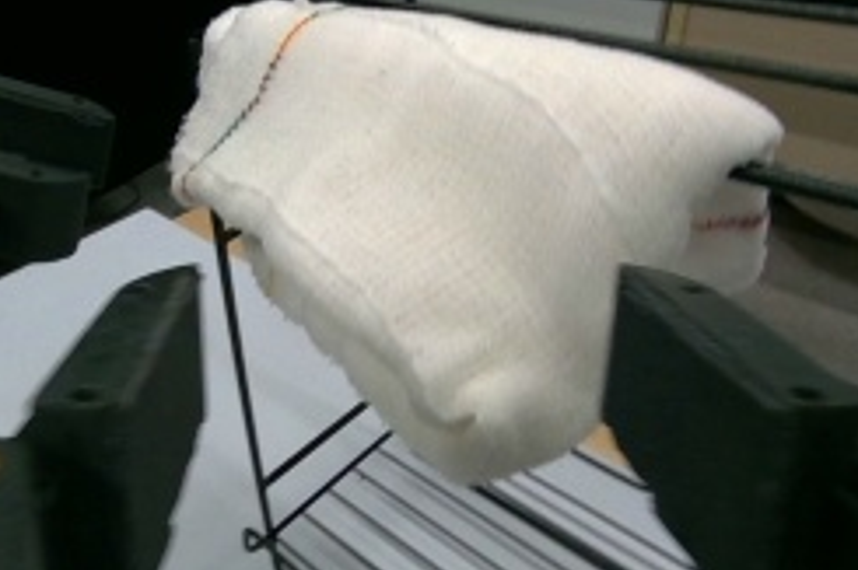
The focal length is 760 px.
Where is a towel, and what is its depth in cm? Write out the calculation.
Pixel: (474, 250)
Edges: (419, 454), (503, 28)
Size in the image = √((503 − 419)² + (454 − 28)²) = 434 px
Real size ≈ 8.7 cm
Distance = focal length × real size / size in the image = 760 × 8.7 / 434 = 15.2 cm
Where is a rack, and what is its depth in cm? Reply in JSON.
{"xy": [576, 547], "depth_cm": 37.3}
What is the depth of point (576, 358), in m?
0.133
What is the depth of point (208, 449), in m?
0.440
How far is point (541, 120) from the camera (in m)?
0.140
